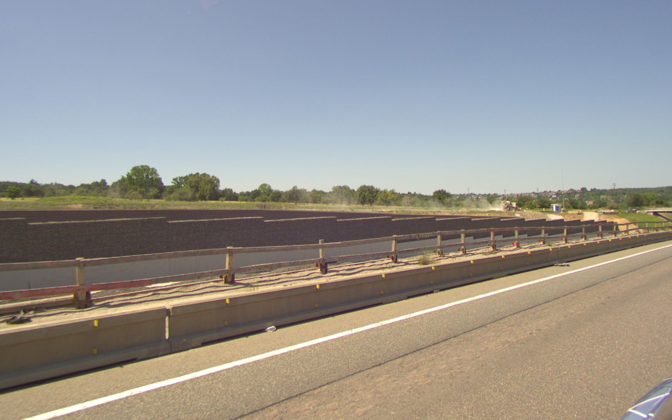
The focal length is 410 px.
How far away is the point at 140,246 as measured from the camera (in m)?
33.3

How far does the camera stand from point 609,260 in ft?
42.8

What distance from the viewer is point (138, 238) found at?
33.2 m

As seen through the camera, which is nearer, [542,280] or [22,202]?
[542,280]

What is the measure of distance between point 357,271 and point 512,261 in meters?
5.02

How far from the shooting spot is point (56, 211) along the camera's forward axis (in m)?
66.8

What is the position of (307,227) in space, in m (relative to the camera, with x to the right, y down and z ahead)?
(-3.17, 1.87, 45.26)

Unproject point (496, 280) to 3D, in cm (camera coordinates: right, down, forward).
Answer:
(349, 148, 934)

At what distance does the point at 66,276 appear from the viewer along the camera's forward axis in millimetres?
29324

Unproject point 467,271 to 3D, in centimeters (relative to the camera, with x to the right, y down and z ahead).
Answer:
(282, 127, 917)

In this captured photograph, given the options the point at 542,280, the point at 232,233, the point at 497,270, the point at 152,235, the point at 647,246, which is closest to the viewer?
the point at 542,280

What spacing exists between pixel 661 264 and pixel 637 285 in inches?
178

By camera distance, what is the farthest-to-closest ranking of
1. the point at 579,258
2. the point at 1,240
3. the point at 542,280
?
the point at 1,240 > the point at 579,258 > the point at 542,280

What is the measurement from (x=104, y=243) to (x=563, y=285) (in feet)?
106

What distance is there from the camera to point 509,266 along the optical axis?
34.6 ft

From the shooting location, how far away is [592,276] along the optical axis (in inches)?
381

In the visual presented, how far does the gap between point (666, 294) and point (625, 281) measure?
1.23 meters

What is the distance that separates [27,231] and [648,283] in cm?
3410

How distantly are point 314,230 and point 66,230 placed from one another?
950 inches

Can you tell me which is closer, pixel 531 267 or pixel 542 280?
pixel 542 280

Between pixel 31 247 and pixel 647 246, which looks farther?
pixel 31 247

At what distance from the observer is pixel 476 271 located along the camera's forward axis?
9.45m

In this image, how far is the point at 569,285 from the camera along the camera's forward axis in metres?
8.47
